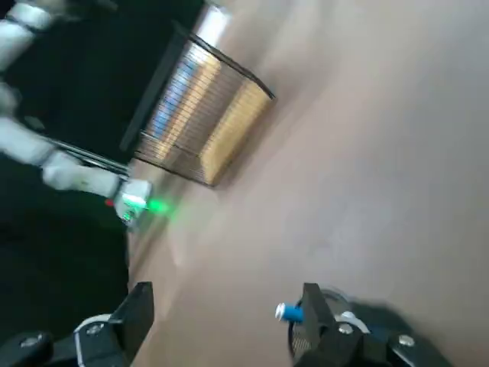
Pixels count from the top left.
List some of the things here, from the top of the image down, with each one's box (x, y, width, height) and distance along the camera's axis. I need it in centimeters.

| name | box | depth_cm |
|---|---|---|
| black wire basket | [135, 25, 139, 161] | 73.3 |
| blue marker | [275, 303, 28, 20] | 29.6 |

